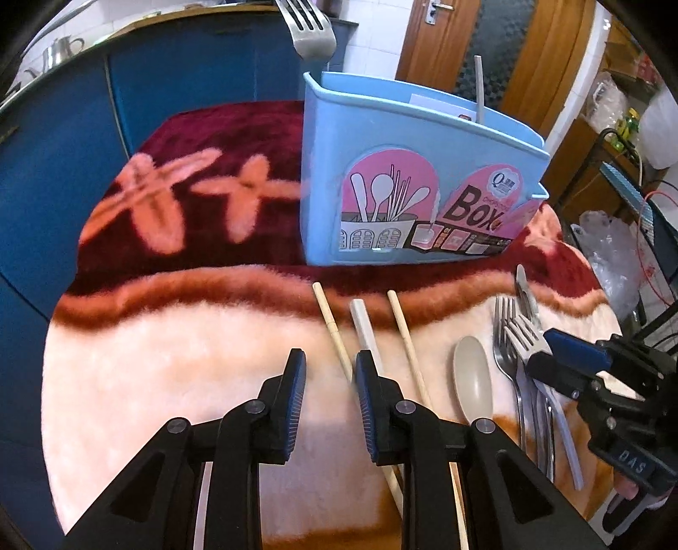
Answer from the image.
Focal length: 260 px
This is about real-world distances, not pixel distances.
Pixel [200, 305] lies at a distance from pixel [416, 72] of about 138.7 centimeters.
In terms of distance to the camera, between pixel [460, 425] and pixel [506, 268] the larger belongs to pixel [506, 268].
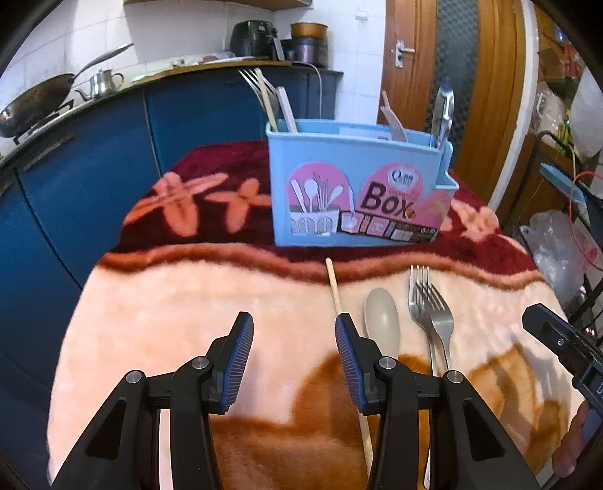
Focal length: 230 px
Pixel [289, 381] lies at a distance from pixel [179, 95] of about 71.9 centimeters.
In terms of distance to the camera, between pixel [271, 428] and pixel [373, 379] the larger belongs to pixel [271, 428].
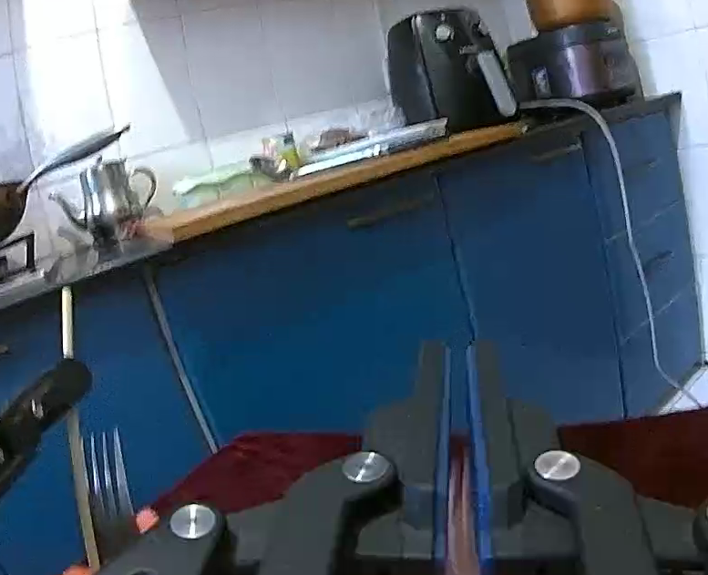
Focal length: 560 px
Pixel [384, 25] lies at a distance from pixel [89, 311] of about 108.4 centimeters.
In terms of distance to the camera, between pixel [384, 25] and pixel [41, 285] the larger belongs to pixel [384, 25].
